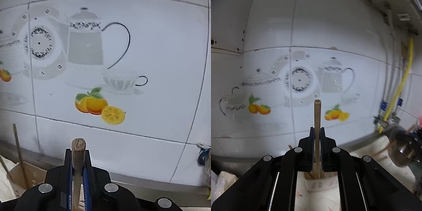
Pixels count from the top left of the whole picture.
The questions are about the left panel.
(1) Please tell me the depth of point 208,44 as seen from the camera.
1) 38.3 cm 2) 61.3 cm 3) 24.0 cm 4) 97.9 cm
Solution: 3)
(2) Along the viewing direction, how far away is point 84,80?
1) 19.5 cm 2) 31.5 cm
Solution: 2)
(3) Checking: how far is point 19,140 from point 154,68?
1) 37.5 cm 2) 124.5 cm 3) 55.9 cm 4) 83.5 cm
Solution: 1)
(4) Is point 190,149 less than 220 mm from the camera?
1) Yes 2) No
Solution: 2)
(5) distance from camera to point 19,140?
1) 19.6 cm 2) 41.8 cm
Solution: 2)
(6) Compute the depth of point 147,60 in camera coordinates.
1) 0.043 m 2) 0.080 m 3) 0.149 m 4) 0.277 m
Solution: 4)
